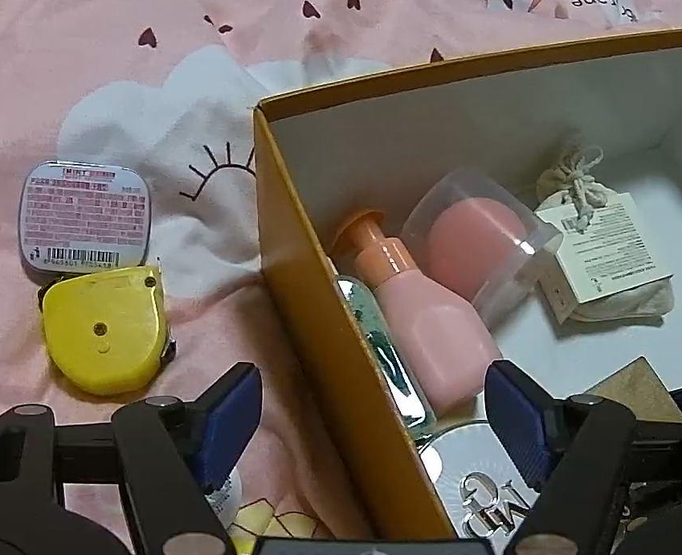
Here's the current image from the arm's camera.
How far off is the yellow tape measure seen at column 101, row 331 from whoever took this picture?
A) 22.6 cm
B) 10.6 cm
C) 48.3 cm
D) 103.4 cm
A
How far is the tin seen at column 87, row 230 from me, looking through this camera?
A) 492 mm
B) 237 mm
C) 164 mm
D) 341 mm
B
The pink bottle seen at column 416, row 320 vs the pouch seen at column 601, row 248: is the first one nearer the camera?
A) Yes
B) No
A
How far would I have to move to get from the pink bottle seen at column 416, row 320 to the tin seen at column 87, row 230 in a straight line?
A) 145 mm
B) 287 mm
A
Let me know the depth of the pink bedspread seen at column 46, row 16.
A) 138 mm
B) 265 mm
B
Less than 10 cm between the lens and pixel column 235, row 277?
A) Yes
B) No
B
